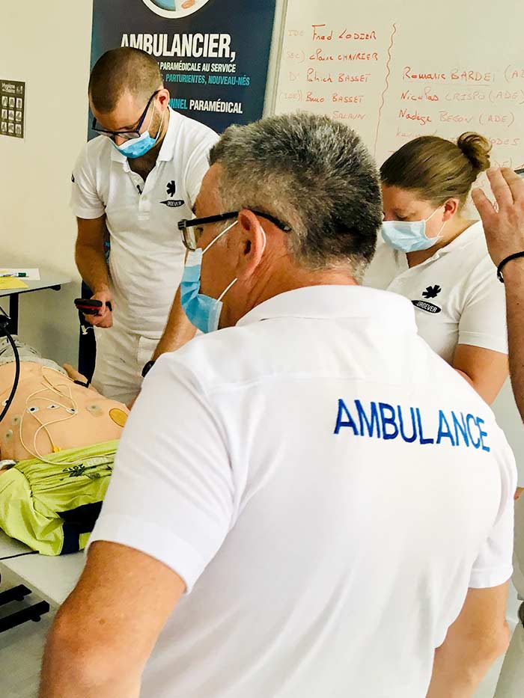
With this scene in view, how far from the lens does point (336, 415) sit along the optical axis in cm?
70

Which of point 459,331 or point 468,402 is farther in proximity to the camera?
point 459,331

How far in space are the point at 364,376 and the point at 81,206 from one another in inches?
80.7

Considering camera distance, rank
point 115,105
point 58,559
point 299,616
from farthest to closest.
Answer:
point 115,105 > point 58,559 > point 299,616

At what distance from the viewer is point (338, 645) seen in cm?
76

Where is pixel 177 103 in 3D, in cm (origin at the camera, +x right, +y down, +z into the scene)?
(-41, -119, 315)

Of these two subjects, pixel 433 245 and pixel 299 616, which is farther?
pixel 433 245

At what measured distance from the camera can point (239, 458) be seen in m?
0.65

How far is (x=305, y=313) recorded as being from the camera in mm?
768

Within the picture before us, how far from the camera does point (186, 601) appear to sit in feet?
2.47

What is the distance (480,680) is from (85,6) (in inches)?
139

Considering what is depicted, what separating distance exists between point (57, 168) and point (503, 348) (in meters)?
2.92

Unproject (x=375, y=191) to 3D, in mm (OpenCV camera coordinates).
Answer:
(155, -215, 892)

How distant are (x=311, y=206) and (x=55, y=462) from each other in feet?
3.43

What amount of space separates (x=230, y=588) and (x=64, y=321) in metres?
3.45

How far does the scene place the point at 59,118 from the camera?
364cm

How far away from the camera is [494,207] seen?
1315 millimetres

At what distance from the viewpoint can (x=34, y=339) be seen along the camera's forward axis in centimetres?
416

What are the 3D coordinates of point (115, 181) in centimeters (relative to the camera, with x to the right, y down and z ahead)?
(-54, -62, 239)

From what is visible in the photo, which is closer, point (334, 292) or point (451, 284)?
point (334, 292)

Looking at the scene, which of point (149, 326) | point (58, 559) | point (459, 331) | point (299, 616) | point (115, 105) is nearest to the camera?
point (299, 616)

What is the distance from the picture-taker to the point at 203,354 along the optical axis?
2.31 feet

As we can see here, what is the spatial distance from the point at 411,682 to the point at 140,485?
49cm
